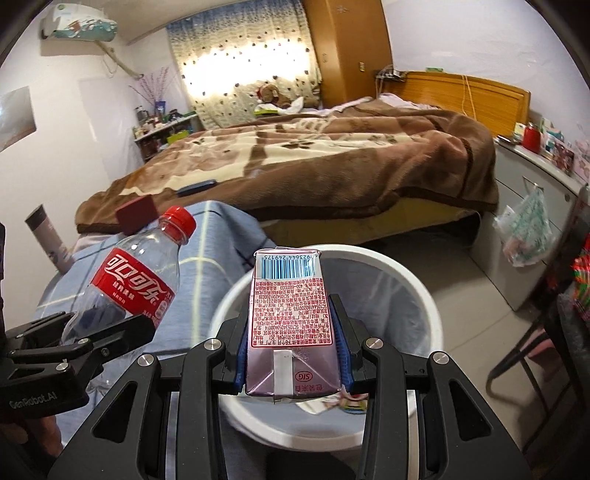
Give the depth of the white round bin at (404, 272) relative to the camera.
The white round bin at (404, 272) sits about 23.5 cm away.
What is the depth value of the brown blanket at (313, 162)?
Estimated at 63.5 cm.
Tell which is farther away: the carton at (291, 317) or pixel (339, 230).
That would be pixel (339, 230).
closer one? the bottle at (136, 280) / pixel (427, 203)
the bottle at (136, 280)
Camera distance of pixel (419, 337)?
Approximately 20.0 cm.
